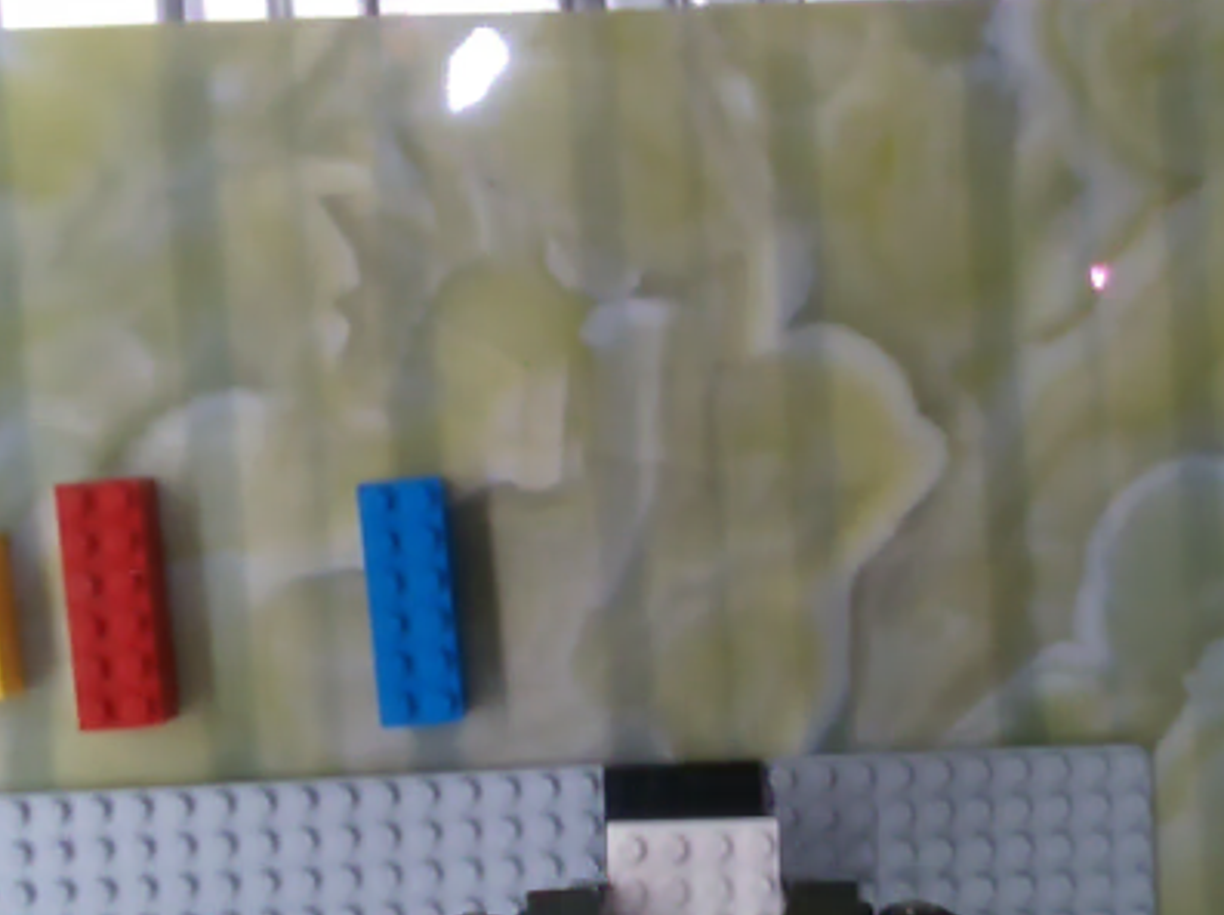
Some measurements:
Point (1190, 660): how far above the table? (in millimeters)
0mm

